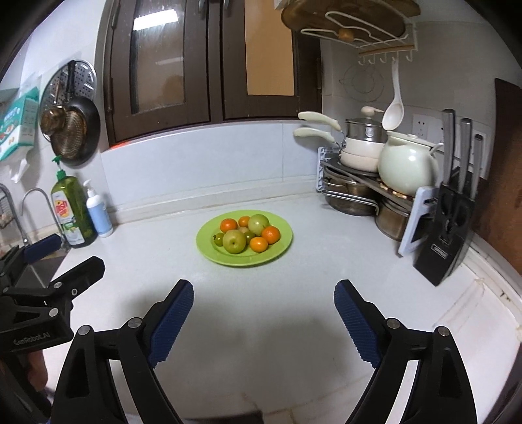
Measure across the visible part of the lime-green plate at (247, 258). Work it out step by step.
Actual size: about 22.1 cm
Opposite edges: (196, 238), (292, 238)
Size in pixels = 292 - 196 = 96 px
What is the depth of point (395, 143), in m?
0.33
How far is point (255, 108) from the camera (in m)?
0.59
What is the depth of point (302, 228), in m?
0.51
